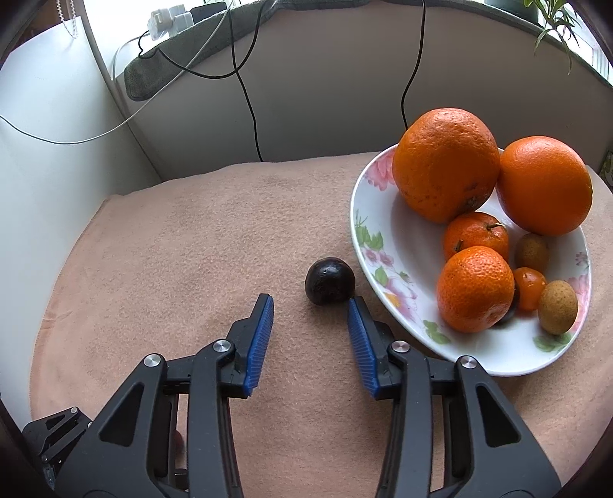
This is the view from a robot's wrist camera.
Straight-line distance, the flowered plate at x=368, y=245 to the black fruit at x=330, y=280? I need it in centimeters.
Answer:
Close to 2.7 cm.
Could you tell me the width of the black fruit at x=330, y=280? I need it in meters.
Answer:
Best guess: 0.027 m.
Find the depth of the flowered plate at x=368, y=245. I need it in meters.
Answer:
It's roughly 0.116 m from the lens.
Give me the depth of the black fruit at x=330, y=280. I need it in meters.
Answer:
0.121 m.
